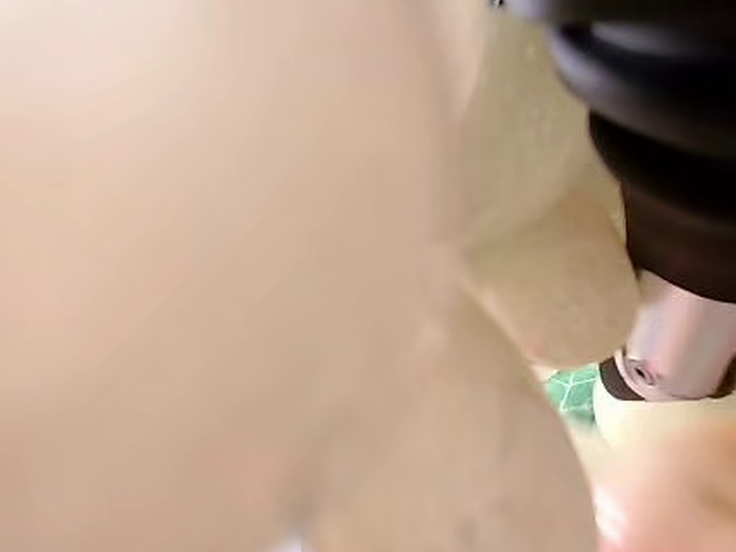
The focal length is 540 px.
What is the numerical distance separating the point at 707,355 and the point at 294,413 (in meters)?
0.065

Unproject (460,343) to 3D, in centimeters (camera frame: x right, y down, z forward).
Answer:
(1.1, 0.8, 6.4)

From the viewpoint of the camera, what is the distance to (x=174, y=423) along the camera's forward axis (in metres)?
0.063

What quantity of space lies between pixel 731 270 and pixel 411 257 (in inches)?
1.67

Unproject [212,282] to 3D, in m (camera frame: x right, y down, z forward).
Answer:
(-0.017, 0.001, 0.061)

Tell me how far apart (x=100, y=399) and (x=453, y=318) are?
0.132 feet

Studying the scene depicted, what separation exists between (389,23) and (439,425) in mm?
50

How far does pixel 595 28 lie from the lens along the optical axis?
0.201 feet

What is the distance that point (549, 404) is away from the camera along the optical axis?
0.211 ft

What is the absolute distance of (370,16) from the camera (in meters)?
0.067

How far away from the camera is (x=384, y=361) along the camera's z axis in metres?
0.065

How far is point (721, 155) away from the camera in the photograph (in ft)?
0.196

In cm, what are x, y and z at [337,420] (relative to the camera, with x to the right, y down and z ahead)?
(-0.4, 1.7, 6.5)

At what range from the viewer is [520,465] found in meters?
0.060

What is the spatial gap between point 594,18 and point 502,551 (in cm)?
6.2

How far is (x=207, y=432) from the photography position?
0.211 ft

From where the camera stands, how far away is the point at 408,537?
0.199 ft

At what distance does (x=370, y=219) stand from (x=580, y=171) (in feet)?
0.104
